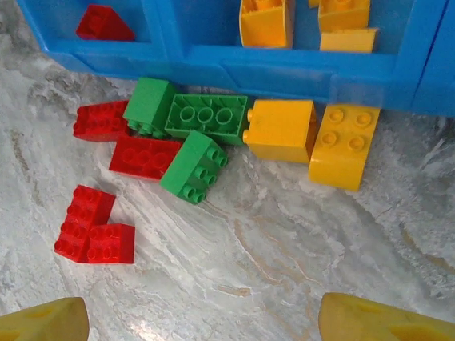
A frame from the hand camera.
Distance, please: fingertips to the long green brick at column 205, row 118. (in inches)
7 in.
